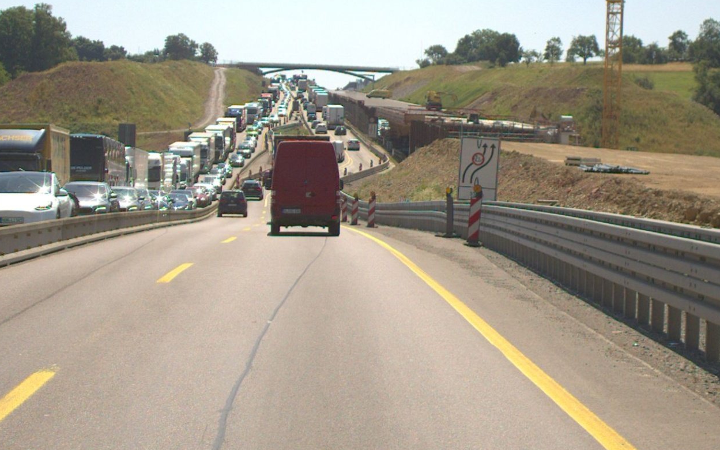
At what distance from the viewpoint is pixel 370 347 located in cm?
1721

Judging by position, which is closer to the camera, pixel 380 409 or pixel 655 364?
pixel 380 409

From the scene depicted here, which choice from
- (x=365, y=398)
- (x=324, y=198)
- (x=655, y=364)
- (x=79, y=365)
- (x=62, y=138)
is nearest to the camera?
(x=365, y=398)

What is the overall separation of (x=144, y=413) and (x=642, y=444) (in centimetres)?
309

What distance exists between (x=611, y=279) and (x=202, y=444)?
1533 centimetres

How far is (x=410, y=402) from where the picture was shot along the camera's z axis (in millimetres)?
13250

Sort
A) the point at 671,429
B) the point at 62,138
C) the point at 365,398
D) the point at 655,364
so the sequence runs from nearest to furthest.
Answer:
1. the point at 671,429
2. the point at 365,398
3. the point at 655,364
4. the point at 62,138

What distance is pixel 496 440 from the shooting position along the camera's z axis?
11466mm

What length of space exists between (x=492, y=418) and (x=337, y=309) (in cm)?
906

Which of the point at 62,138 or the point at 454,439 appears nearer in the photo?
the point at 454,439

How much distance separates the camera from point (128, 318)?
20.0 m

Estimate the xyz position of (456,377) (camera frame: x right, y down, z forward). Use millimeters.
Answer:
(730, 1140, 14985)

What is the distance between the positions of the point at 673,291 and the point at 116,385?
6.97m

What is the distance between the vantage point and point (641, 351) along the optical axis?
17.6m

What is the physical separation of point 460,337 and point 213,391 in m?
5.34

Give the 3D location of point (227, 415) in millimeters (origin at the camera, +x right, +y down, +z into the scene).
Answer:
(-827, 1177, 12345)

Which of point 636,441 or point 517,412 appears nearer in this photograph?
point 636,441

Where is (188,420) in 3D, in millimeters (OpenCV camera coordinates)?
(-1050, 1182, 12062)

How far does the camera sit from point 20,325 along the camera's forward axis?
18.9 metres

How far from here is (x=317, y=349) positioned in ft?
55.3

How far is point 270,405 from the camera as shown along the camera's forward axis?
12.8 meters

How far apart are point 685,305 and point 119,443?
8.41 m

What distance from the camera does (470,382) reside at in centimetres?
1449
